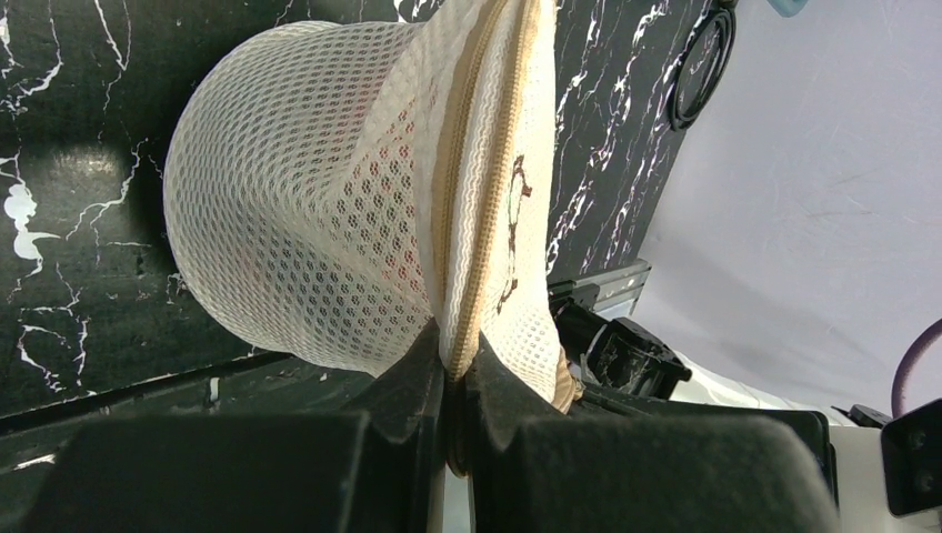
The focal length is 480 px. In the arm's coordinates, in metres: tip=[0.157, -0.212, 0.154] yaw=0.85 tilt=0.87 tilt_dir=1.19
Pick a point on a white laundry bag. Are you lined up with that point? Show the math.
White laundry bag: pixel (358, 177)
Spot straight below the gripper: (237, 192)
Offset right in the image ≈ -0.003 m
Offset up in the image ≈ 0.041 m
Image right, in the arm's axes = (cos(yaw), sin(yaw)) = (cos(0.85), sin(0.85)) = (0.660, 0.751)
Image up, in the arm's axes = (-sin(yaw), cos(yaw)) = (-0.751, 0.660)
Move = offset right × image right + offset up × image up = -0.003 × (0.660, 0.751) + 0.041 × (-0.751, 0.660) = (-0.033, 0.025) m
Target = tip + move = (0.157, -0.212) + (-0.033, 0.025) = (0.124, -0.187) m
Length of the move = √((-0.033)² + 0.025²) = 0.041 m
Lined up (within 0.02 m)? 0.041 ≥ 0.02, so no
